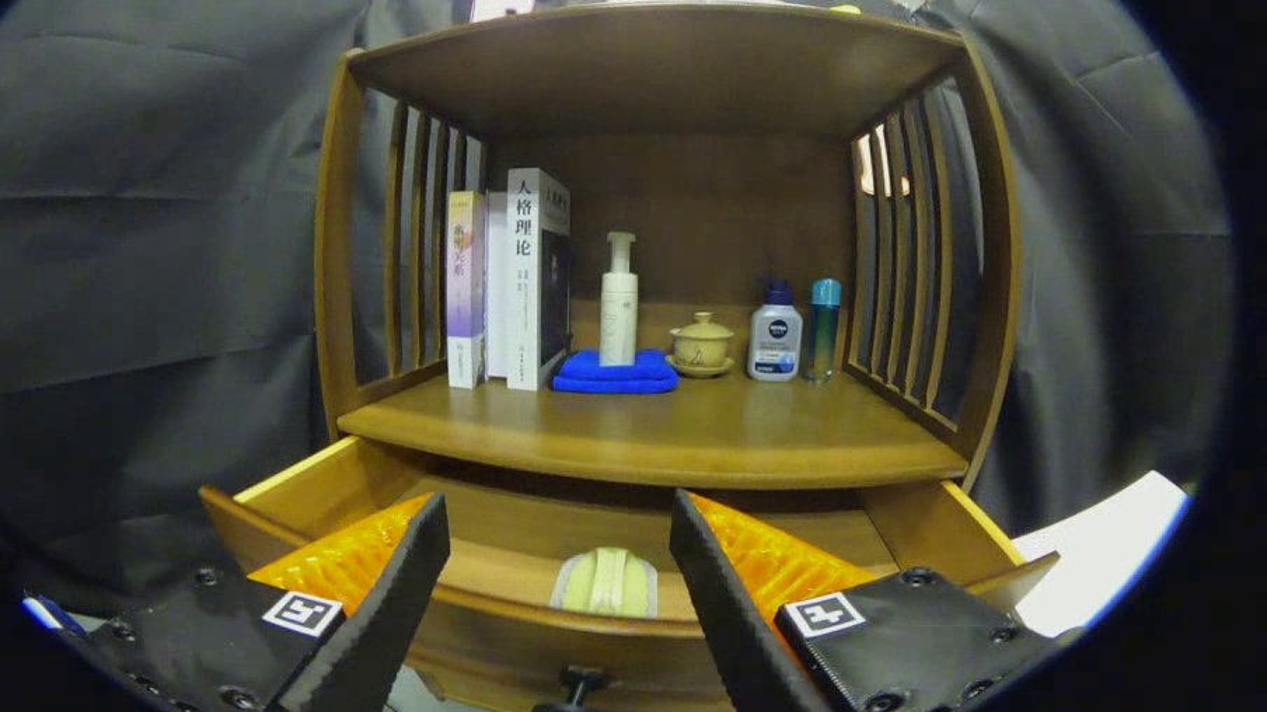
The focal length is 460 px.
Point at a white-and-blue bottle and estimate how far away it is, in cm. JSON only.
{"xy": [775, 331], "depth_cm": 50.9}
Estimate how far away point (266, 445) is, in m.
0.789
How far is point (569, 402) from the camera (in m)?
0.450
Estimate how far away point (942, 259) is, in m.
0.313
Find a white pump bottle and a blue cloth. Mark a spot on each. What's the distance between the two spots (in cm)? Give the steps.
White pump bottle: at (620, 282), depth: about 53.5 cm
Blue cloth: at (582, 376), depth: about 49.0 cm
Offset across the image: about 12.8 cm
Depth offset = 53.5 - 49.0 = 4.5 cm
Straight-line distance = sqrt(offset across the image^2 + depth offset^2) = sqrt(12.8^2 + 4.5^2) = 13.6 cm
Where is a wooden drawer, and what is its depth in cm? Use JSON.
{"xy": [495, 646], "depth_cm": 16.7}
